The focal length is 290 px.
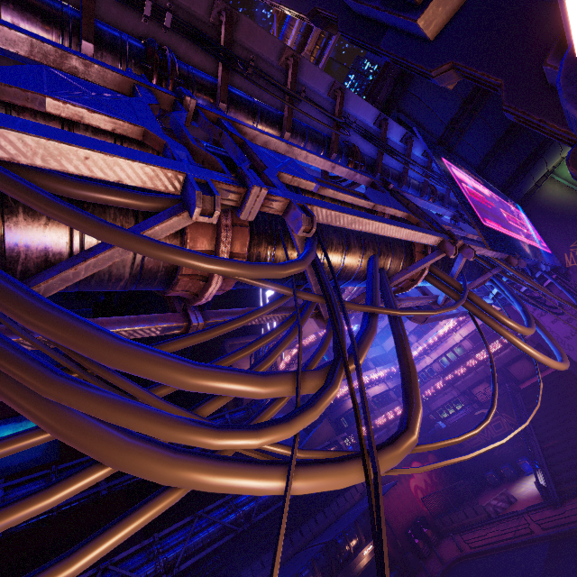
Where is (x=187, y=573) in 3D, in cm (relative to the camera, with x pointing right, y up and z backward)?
(-591, -1677, -1695)

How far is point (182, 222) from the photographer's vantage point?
231 cm

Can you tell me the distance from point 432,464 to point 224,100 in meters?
6.12

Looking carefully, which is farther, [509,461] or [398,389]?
[398,389]

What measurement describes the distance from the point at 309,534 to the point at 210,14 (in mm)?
28207

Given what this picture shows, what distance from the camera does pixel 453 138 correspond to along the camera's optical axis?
36.4 ft

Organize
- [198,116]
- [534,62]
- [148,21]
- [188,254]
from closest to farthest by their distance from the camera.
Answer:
1. [188,254]
2. [534,62]
3. [198,116]
4. [148,21]

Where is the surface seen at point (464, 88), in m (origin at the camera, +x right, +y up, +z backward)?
(5.95, 6.74, -9.74)

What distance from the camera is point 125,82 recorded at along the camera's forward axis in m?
3.37

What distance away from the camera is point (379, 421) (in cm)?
3225

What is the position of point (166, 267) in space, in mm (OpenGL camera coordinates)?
(-1278, 222, -3018)

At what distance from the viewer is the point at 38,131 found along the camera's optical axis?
1.72m

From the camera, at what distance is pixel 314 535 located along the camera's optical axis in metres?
21.3

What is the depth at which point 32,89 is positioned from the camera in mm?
2166

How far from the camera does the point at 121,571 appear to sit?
14.7 m

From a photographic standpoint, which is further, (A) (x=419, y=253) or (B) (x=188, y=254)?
(A) (x=419, y=253)

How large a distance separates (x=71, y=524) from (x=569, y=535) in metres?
35.3

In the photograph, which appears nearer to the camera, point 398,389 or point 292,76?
point 292,76

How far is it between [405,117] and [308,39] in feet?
30.3

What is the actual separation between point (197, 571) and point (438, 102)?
27.5 metres

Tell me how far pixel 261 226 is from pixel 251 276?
161cm

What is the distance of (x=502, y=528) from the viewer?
67.0 feet

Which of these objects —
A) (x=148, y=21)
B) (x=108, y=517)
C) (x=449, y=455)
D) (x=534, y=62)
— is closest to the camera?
(x=534, y=62)
